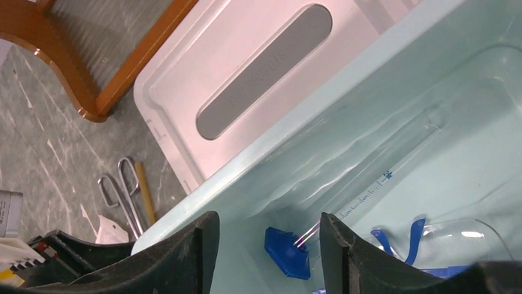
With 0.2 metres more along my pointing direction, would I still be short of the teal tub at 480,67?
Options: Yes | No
No
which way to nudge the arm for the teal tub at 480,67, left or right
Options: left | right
right
